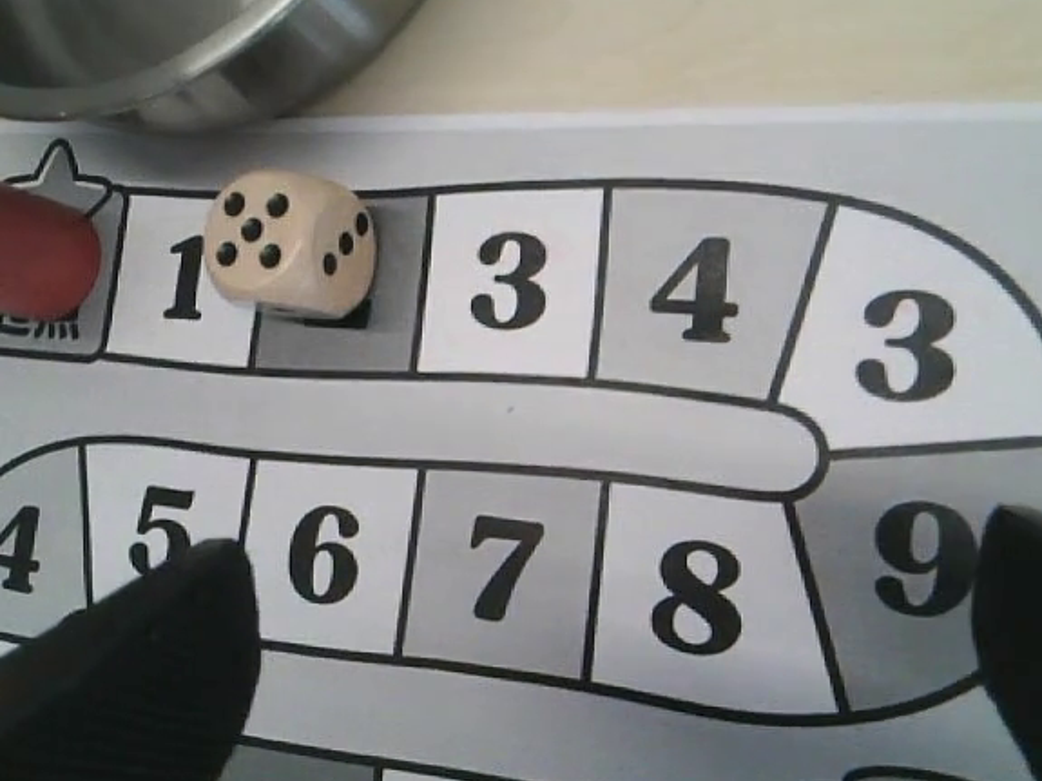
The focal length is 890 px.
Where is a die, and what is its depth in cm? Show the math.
Location: (290, 247)
Edges: (277, 309), (304, 174)
Apparent size = sqrt((304 - 277)**2 + (309 - 174)**2) = 138 px
Actual size ~ 3.1 cm
Depth = focal length * actual size / apparent size = 890 * 3.1 / 138 = 20.0 cm
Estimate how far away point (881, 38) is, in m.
0.192
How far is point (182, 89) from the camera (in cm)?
19.4
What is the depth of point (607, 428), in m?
0.198
